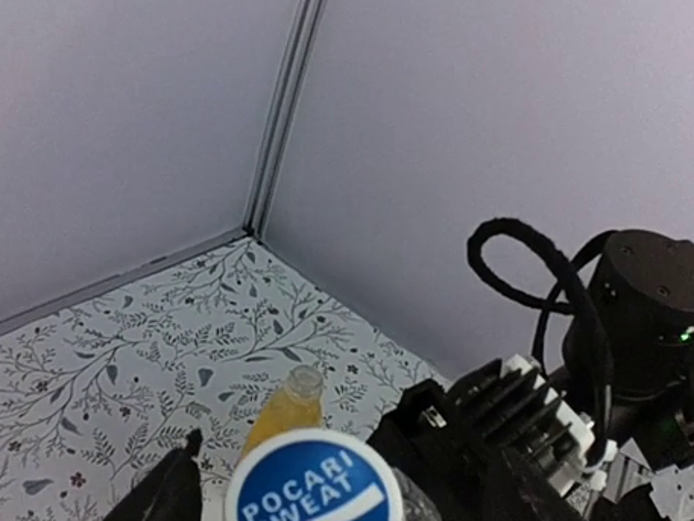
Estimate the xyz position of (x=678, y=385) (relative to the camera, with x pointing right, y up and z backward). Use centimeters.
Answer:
(16.1, -6.4, -21.5)

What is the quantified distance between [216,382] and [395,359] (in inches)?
10.83

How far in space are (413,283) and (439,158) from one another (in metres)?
0.21

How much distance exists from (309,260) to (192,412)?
0.42 metres

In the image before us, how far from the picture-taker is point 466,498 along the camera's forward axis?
0.17 metres

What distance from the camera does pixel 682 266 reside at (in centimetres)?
19.4

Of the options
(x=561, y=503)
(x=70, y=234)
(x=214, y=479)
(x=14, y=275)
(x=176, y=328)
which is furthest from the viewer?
(x=176, y=328)

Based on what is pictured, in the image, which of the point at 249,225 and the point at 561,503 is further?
the point at 249,225

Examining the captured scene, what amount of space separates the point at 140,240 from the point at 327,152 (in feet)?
1.10

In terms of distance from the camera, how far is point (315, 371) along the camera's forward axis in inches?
16.05

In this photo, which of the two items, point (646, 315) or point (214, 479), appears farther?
point (214, 479)

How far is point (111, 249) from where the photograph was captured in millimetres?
708

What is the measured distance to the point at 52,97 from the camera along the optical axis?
49.7 centimetres

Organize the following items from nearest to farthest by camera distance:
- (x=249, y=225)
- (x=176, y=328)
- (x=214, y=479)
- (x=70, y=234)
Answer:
(x=214, y=479) → (x=70, y=234) → (x=176, y=328) → (x=249, y=225)

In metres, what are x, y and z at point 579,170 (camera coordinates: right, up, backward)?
(0.305, 0.113, -0.626)

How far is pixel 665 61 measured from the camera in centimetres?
51.6

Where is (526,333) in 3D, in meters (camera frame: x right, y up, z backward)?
(0.268, -0.112, -0.744)

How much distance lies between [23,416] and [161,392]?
6.79 inches

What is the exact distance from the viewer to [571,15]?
1.842 feet

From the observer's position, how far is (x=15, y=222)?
0.54 meters

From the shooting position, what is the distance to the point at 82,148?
1.874 feet

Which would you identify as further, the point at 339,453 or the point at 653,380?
the point at 653,380

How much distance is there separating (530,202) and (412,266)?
223 mm
